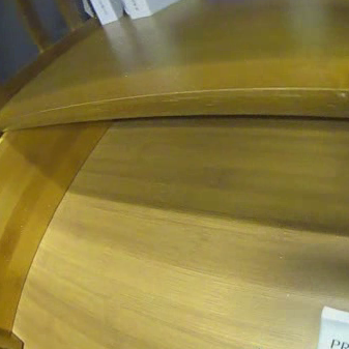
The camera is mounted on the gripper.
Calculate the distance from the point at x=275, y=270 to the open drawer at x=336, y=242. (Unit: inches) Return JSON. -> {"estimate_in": 1.7}
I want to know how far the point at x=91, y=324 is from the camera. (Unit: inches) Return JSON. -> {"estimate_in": 9.2}
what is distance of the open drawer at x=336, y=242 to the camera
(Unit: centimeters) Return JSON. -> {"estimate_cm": 18.5}
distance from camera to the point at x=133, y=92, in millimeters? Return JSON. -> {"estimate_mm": 175}
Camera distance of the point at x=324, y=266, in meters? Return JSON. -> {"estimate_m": 0.178}
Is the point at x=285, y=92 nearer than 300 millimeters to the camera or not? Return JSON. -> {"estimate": true}
